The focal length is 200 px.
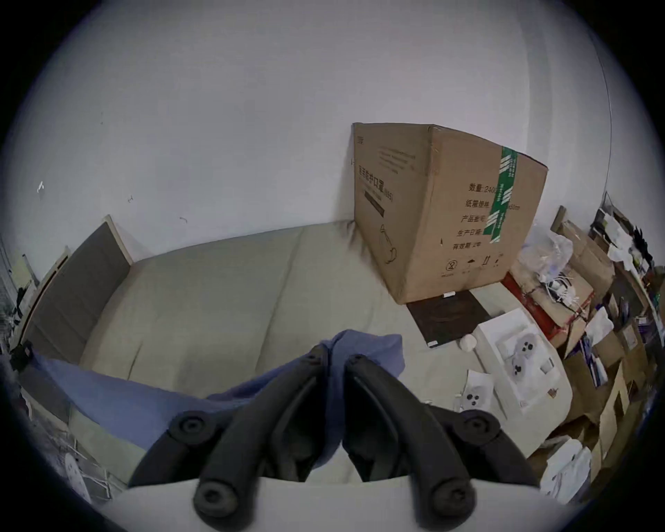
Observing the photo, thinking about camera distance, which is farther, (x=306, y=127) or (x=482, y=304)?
(x=306, y=127)

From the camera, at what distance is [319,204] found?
0.974m

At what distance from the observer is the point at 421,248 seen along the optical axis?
45.5 cm

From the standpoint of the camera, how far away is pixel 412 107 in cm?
70.3

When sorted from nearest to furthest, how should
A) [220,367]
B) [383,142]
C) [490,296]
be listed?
[220,367], [383,142], [490,296]

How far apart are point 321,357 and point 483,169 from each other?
50.4 cm

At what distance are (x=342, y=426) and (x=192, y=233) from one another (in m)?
1.180

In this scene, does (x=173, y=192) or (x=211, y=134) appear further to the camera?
(x=173, y=192)

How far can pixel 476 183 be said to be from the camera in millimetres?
352

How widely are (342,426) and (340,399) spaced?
19 mm

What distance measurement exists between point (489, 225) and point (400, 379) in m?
0.474

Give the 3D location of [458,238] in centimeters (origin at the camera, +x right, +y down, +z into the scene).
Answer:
(33.0, -7.3, 44.7)

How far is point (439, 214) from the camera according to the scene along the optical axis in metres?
0.397

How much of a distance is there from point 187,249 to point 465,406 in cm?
135.3

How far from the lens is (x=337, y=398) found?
0.086m

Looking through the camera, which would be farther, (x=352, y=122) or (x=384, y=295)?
(x=352, y=122)

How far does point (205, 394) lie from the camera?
1.191 feet

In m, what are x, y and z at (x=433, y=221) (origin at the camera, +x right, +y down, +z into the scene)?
(0.233, -0.104, 0.409)

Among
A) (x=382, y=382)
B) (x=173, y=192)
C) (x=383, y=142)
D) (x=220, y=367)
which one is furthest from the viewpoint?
(x=173, y=192)

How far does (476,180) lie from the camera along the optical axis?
1.141 ft

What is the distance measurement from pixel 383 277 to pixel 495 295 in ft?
1.477

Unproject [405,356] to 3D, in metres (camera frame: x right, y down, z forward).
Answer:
(0.185, 0.230, 0.446)

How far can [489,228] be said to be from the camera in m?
0.438
